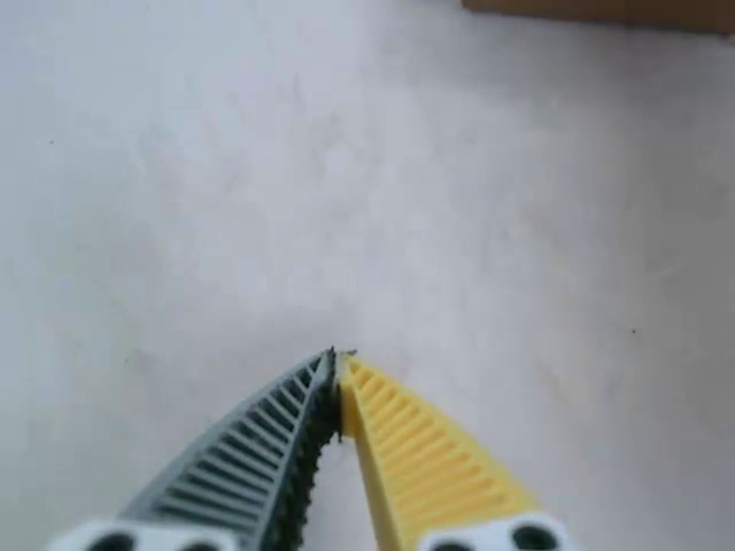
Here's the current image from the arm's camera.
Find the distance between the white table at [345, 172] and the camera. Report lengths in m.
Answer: 0.177 m
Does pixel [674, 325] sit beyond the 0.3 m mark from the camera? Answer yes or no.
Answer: no
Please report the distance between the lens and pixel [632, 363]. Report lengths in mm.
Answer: 145 mm
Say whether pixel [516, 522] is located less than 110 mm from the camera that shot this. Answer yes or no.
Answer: yes
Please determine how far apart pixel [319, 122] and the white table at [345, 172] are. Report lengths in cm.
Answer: 2.3 cm
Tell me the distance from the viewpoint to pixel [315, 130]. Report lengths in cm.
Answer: 18.3 cm
